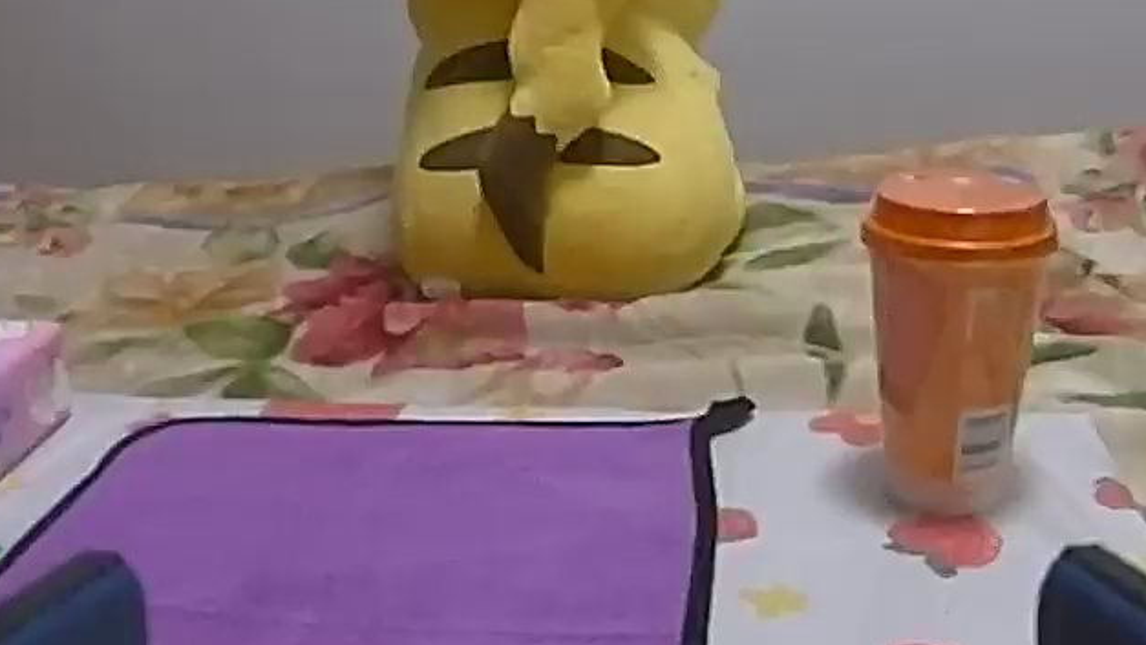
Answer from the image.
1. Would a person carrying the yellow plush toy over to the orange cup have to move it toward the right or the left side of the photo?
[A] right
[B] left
A
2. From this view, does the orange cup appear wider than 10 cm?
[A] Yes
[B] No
B
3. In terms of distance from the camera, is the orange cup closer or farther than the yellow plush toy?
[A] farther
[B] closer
B
